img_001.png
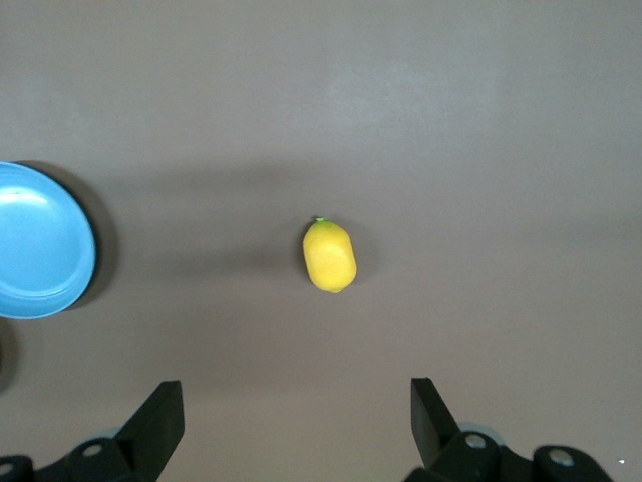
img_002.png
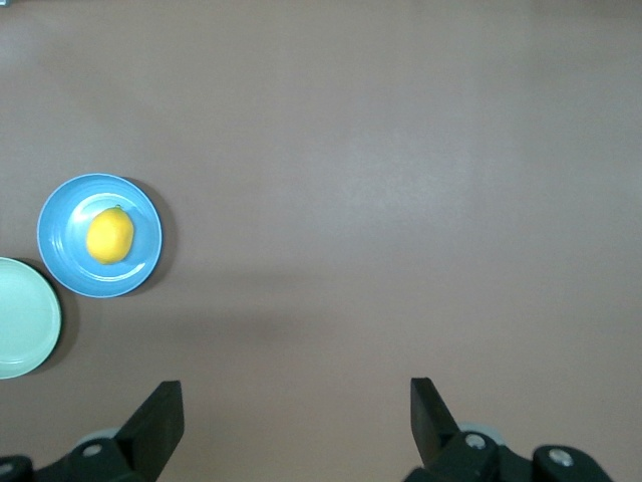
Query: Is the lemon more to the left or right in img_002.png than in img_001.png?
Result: Left.
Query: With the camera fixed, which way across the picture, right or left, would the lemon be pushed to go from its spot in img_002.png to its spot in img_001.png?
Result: Right.
